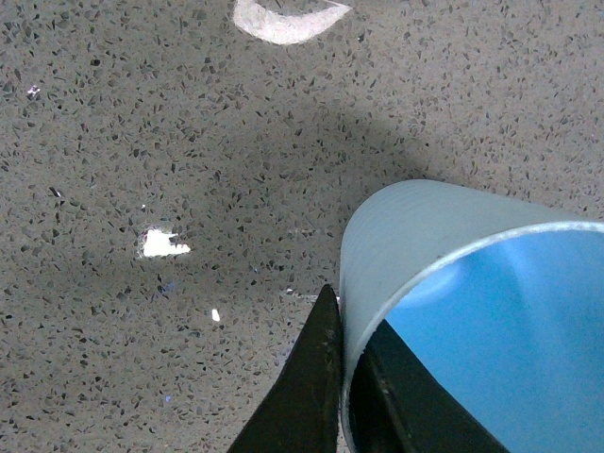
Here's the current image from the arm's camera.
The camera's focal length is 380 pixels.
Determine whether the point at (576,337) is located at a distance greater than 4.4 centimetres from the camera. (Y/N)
Y
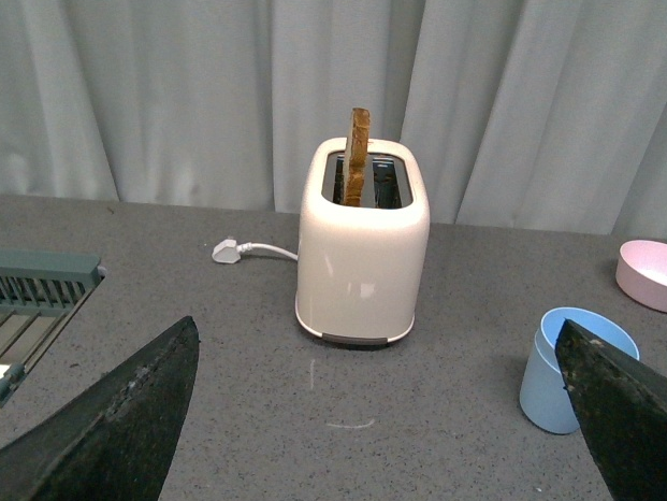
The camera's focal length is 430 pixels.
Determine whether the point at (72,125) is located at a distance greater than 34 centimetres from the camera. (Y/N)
Y
